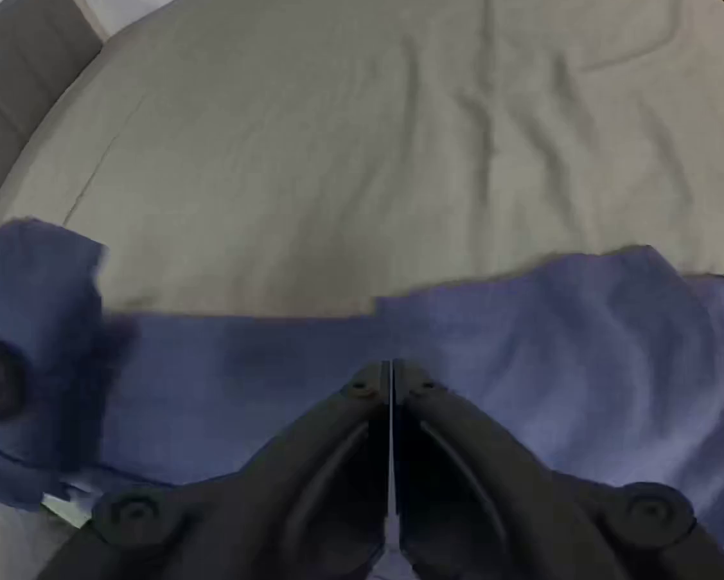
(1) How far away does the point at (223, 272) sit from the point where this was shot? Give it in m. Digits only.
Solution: 0.257
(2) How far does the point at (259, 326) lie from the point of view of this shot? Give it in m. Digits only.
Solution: 0.218
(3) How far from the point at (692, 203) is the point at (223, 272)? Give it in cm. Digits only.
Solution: 33.6
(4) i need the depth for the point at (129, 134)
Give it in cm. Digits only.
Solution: 39.9
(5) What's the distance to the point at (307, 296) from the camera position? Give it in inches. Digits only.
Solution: 9.0
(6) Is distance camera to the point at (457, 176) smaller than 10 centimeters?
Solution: no
